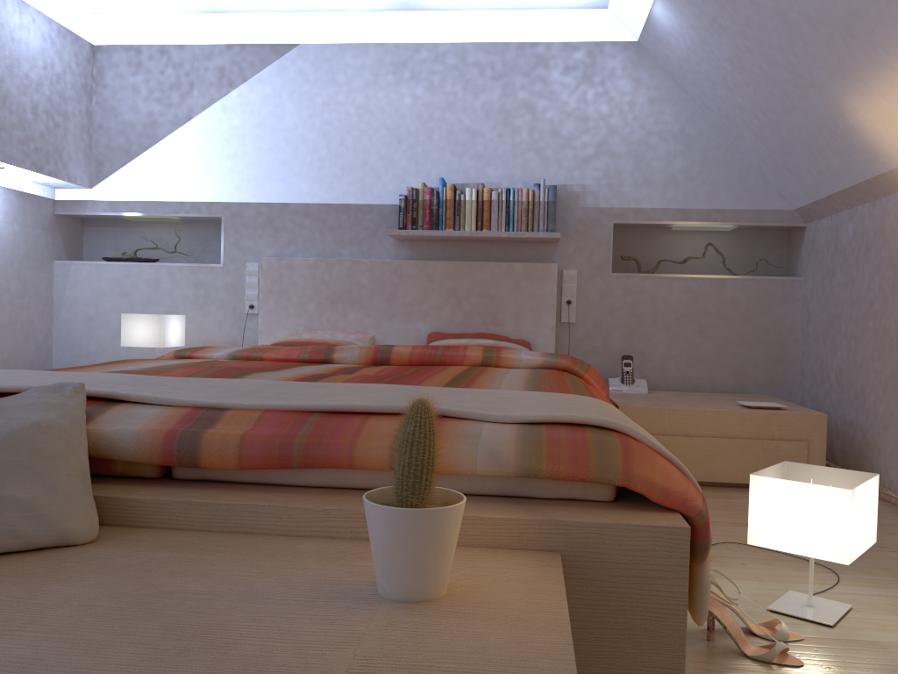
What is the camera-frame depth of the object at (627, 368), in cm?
405.2
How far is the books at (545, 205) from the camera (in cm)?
416.4
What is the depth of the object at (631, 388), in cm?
403.5
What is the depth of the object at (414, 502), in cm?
108.4
